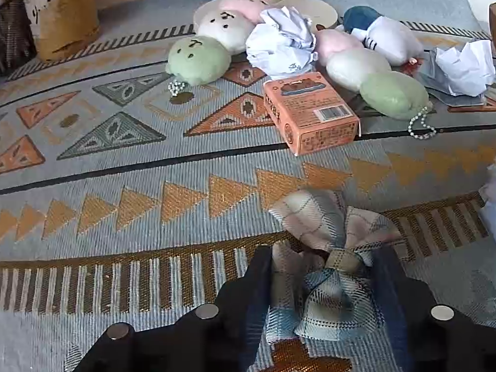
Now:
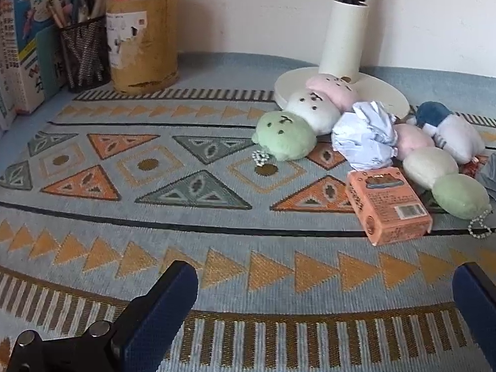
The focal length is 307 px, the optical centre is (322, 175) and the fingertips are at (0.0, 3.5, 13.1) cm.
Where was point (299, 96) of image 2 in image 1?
[210, 18]
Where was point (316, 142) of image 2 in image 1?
[231, 61]
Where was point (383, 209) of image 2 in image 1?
[300, 113]
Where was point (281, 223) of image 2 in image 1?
[195, 147]
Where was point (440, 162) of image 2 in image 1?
[368, 61]
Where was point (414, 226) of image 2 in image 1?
[338, 128]
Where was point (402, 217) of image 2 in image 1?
[323, 120]
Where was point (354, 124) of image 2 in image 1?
[266, 34]
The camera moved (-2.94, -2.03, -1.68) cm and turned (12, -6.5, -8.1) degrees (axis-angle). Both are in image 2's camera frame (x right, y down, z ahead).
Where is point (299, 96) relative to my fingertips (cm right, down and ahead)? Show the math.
Same point in image 1: (210, 18)
Lens distortion: too large to triangulate
Depth by eye ≈ 26.0 cm
Right of the camera ≈ -2.0 cm
Down from the camera ≈ -6.9 cm
Offset = (right, down, depth) − fingertips = (-2.0, -6.9, 26.0) − (0.0, 3.5, 13.1) = (-2.0, -10.4, 12.9) cm
Between the fingers? no
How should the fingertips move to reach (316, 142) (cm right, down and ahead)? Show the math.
Same point in image 1: (231, 61)
Lens distortion: too large to triangulate
Depth by eye ≈ 25.7 cm
Right of the camera = (x − centre x) × depth ÷ focal length = (316 − 322) × 25.7 ÷ 307 = -0.5 cm
Down from the camera = (y − centre y) × depth ÷ focal length = (142 − 175) × 25.7 ÷ 307 = -2.8 cm
Offset = (right, down, depth) − fingertips = (-0.5, -2.8, 25.7) − (0.0, 3.5, 13.1) = (-0.5, -6.3, 12.6) cm
Between the fingers? no
